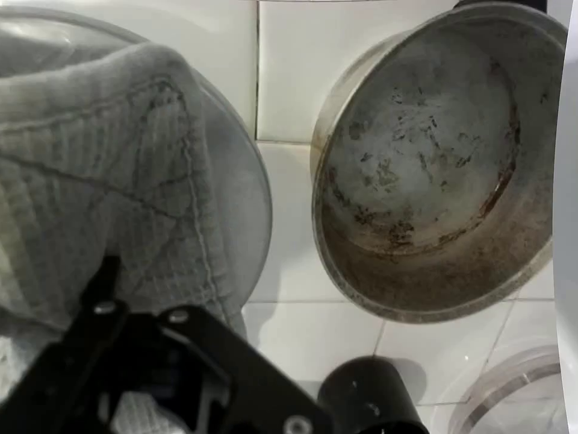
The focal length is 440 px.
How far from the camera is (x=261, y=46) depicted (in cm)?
23.8

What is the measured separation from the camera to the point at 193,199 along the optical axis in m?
0.150

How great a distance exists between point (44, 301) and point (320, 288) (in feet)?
0.683

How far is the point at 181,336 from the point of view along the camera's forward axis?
0.345 feet

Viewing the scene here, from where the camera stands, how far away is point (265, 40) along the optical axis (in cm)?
23.6

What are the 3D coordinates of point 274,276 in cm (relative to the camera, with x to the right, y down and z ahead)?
(-1.0, 4.1, 30.4)

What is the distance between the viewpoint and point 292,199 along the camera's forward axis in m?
0.280

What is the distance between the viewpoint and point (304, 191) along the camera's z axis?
0.908 feet

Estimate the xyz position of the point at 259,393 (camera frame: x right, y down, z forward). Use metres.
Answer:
(-0.006, 0.036, 0.091)

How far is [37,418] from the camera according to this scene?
0.250ft

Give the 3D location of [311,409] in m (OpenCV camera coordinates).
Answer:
(0.005, 0.038, 0.088)

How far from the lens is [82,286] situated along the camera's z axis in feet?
0.426

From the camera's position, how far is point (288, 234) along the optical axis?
0.289m

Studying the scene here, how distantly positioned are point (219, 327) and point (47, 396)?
4.0 cm
